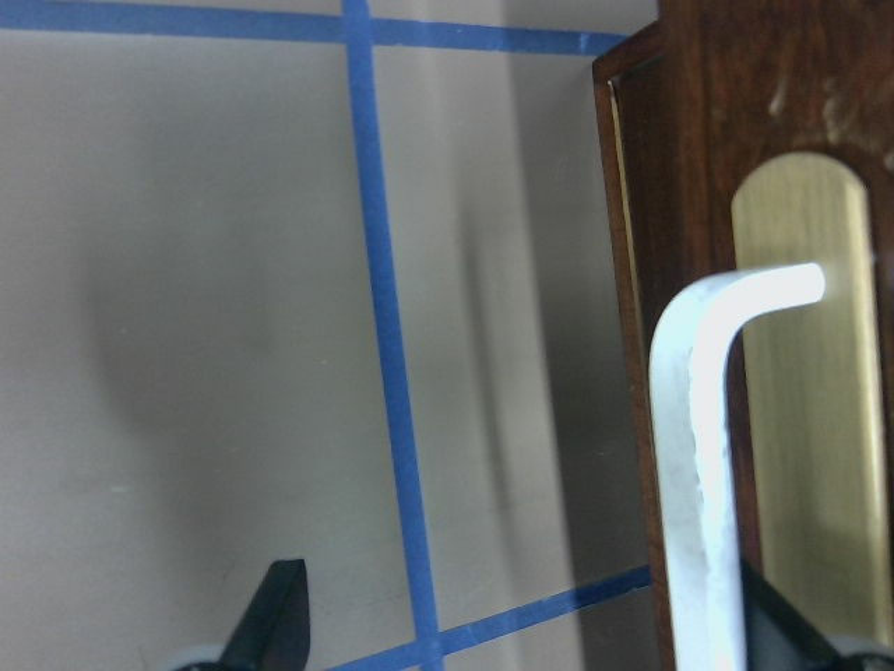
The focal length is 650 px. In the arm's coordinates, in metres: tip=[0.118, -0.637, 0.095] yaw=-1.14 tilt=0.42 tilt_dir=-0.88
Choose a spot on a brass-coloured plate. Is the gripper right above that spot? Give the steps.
Brass-coloured plate: at (799, 208)
Spot straight below the gripper: (385, 486)
Gap right in the image ≈ 0.055 m
Gap up in the image ≈ 0.085 m
Image right, in the arm's axes = (cos(yaw), sin(yaw)) = (cos(-1.14), sin(-1.14)) = (0.418, -0.909)
Image up, in the arm's axes = (-sin(yaw), cos(yaw)) = (0.909, 0.418)
Move = gap right × image right + gap up × image up = 0.055 × (0.418, -0.909) + 0.085 × (0.909, 0.418) = (0.100, -0.014) m
Goal = tip + move = (0.118, -0.637) + (0.100, -0.014) = (0.218, -0.651) m
Length of the move = √(0.100² + (-0.014)²) = 0.101 m
Lined up (within 0.02 m)? 0.101 ≥ 0.02, so no
